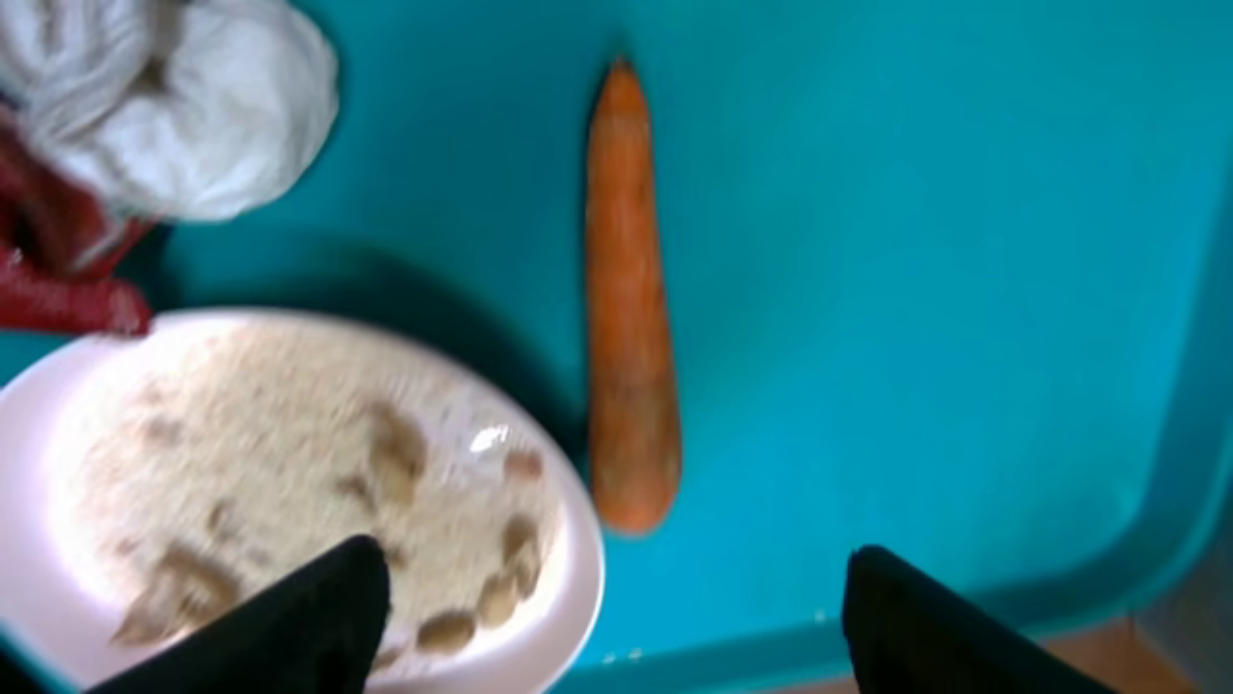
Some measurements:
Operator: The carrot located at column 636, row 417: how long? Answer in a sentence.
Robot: The estimate for the length of the carrot located at column 636, row 417 is 128mm.
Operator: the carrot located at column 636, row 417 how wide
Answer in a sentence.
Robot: To grasp the carrot located at column 636, row 417, the gripper must open about 20mm.
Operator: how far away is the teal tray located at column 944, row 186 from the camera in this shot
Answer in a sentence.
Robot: The distance between the lens and the teal tray located at column 944, row 186 is 174mm.
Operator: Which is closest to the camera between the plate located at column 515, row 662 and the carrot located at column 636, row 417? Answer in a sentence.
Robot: Weighing the plate located at column 515, row 662 against the carrot located at column 636, row 417 for camera distance, the nearer is the carrot.
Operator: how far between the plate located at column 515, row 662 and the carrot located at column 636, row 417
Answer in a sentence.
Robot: The distance separating the plate located at column 515, row 662 and the carrot located at column 636, row 417 is roughly 125mm.
